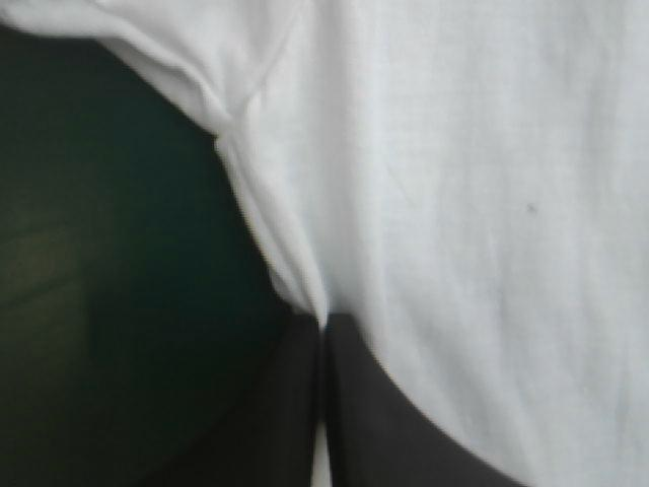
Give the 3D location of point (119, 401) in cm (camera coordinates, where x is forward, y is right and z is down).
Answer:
(12.0, -4.8, 4.4)

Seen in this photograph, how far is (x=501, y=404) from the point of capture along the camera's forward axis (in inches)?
4.98

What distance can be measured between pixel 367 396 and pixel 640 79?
0.324 ft

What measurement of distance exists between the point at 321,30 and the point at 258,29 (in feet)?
0.045

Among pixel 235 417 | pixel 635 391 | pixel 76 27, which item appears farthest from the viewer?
pixel 635 391

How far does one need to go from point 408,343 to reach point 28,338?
8.9 centimetres

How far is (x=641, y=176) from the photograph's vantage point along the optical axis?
0.401 feet

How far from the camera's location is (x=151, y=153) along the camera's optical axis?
0.113 meters

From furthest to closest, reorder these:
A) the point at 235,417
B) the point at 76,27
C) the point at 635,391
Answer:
1. the point at 635,391
2. the point at 76,27
3. the point at 235,417

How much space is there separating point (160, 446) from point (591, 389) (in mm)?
109

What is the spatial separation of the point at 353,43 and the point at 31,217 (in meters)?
0.081

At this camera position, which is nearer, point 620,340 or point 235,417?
point 235,417

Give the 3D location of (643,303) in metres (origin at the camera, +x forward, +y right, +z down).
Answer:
(0.127, 0.081, 0.021)

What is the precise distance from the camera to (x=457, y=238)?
4.77 inches

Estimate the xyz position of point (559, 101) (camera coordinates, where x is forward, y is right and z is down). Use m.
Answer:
(0.120, 0.057, -0.028)

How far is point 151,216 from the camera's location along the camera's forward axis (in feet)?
0.377

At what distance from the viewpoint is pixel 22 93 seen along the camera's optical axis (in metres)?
0.108

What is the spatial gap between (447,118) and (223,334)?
2.92 inches

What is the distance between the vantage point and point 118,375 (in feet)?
0.392

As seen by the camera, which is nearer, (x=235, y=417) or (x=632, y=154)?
(x=235, y=417)

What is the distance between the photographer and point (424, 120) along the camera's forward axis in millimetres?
117

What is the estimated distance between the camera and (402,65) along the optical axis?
0.114 metres
